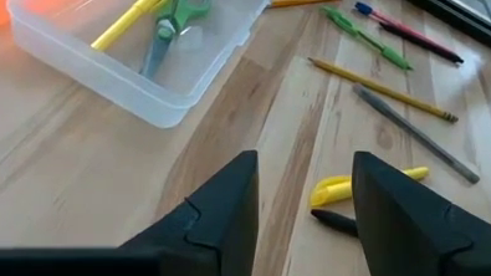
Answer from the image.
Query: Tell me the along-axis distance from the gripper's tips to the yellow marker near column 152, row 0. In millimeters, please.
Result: 248 mm
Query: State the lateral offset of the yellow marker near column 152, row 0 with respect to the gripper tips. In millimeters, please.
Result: left by 113 mm
